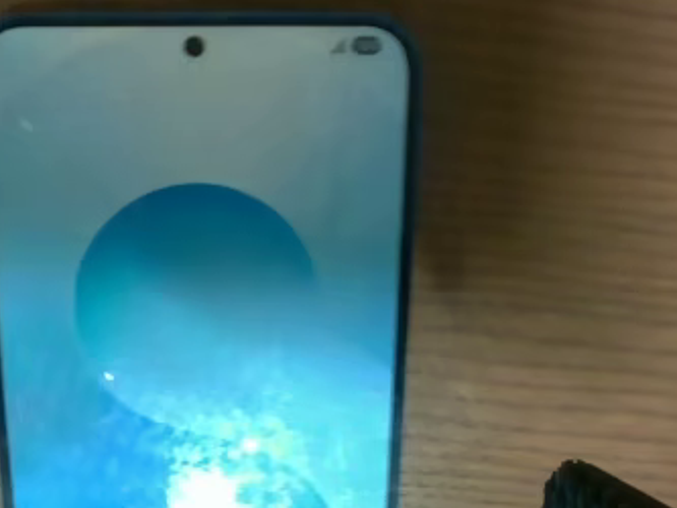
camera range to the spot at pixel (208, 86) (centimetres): 11
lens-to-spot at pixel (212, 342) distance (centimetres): 11
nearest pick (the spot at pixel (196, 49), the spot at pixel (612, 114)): spot at pixel (196, 49)
